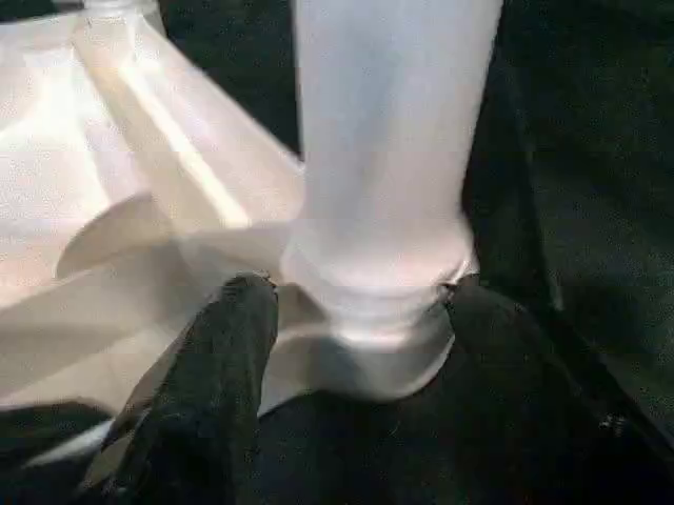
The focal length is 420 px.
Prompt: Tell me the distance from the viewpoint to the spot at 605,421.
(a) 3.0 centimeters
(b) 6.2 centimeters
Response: (b)

